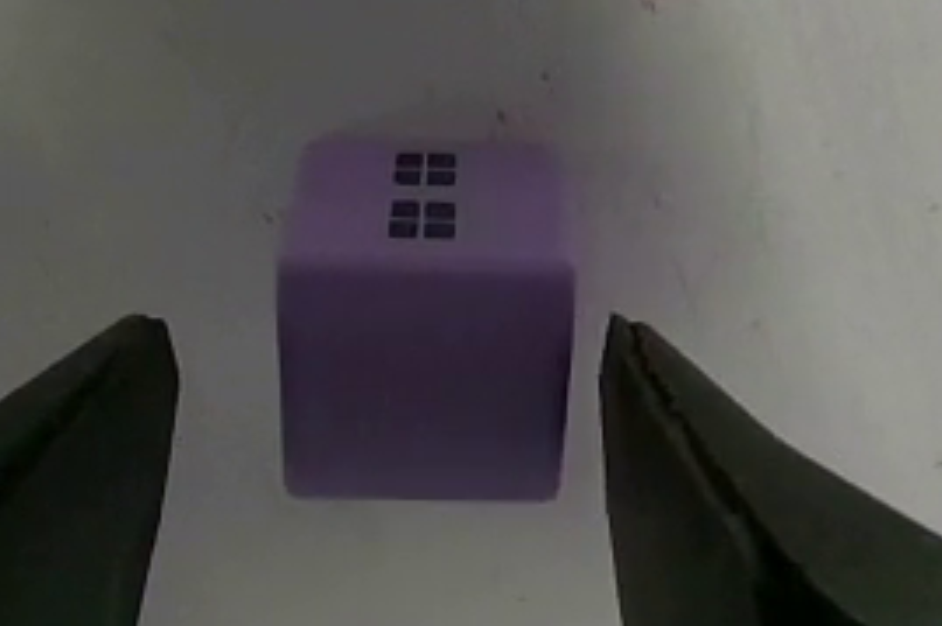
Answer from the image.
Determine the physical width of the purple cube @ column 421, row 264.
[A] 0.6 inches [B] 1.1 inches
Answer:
[B] 1.1 inches
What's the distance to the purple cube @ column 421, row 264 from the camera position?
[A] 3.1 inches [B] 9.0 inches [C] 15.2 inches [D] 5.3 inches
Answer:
[D] 5.3 inches
